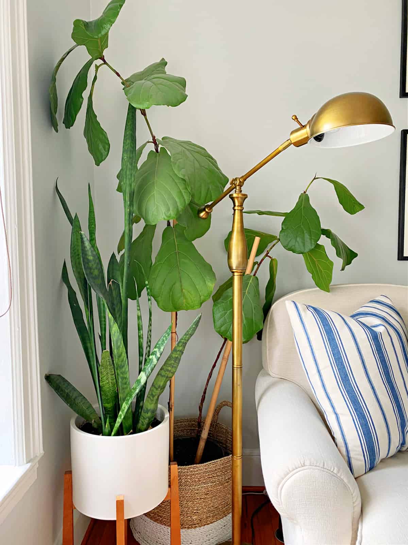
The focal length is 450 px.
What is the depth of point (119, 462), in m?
1.181
